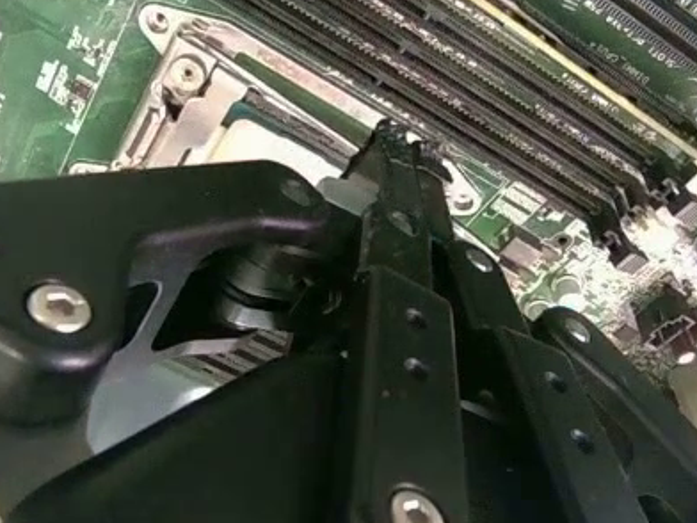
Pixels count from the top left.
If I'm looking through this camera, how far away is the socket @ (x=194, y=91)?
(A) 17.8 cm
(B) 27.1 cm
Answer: A
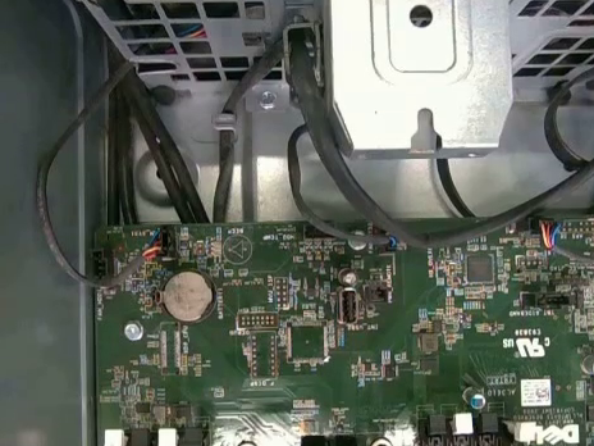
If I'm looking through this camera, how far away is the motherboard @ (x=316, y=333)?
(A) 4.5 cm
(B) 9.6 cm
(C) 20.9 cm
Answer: C
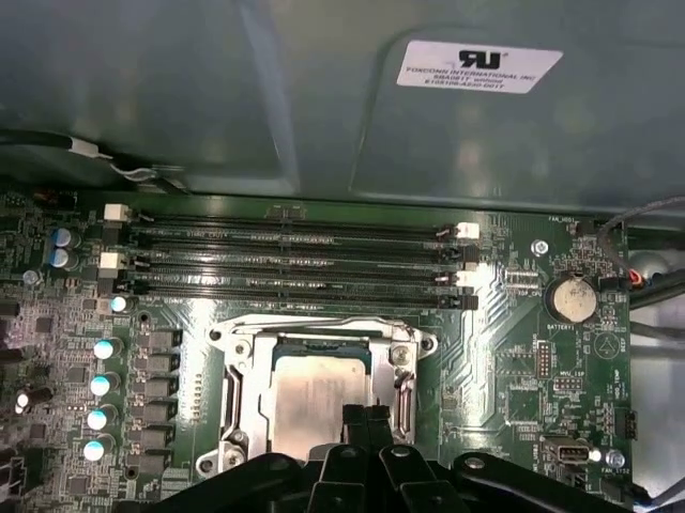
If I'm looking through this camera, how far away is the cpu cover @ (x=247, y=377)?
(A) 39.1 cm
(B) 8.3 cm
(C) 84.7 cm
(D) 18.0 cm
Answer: D
